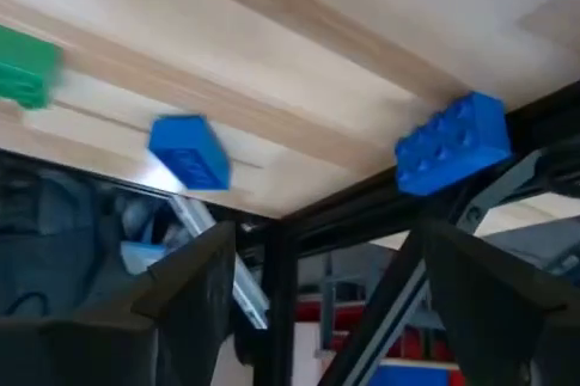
Q: Please compute the straight-line distance between the blue block @ (459,142) and the green block @ (13,59). Use centimetres. Number only.
A: 22.1
Q: Quick check: width of the blue block @ (459,142) (centimetres)? Number only.
A: 3.7
Q: Length of the blue block @ (459,142) (centimetres)? Number only.
A: 6.5
